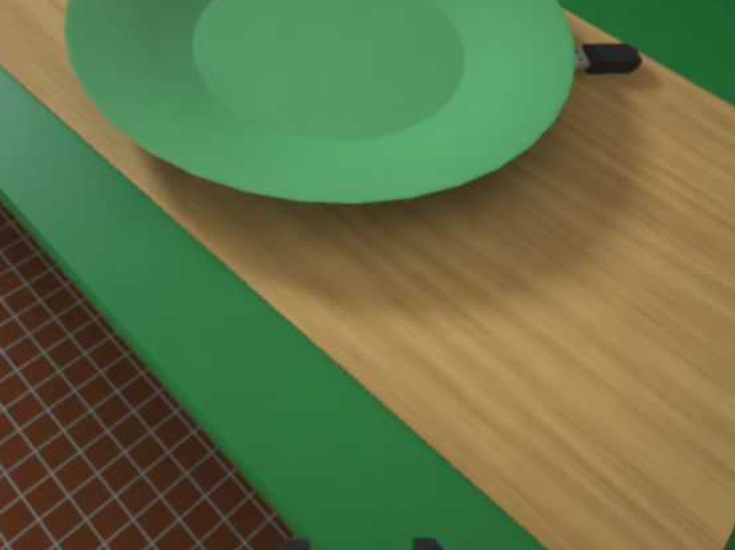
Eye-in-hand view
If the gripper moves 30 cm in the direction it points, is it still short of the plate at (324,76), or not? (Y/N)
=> N
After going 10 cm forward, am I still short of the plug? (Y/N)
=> Y
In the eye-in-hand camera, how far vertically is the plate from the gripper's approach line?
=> 12.8 cm up
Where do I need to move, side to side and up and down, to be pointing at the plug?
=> 12.2 cm right; 14.1 cm up
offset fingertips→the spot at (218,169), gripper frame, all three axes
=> 6.4 cm left; 8.2 cm up; 11.9 cm forward
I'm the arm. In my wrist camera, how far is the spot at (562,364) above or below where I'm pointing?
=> 0.8 cm up
